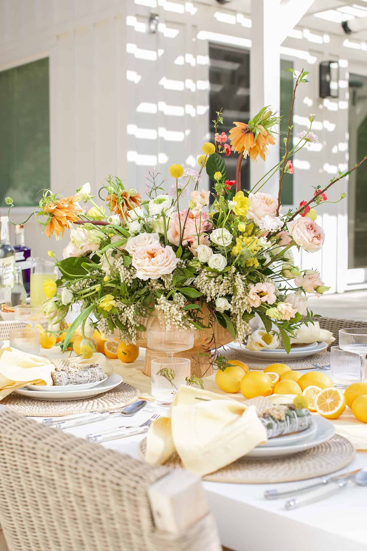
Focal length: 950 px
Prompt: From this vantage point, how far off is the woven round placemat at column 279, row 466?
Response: The woven round placemat at column 279, row 466 sits about 5.7 ft away.

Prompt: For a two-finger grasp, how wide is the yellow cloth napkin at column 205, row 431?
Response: About 0.7 ft.

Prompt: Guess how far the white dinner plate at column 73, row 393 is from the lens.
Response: Its depth is about 7.1 ft.

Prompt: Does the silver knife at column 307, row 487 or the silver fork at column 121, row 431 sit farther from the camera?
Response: The silver fork is more distant.

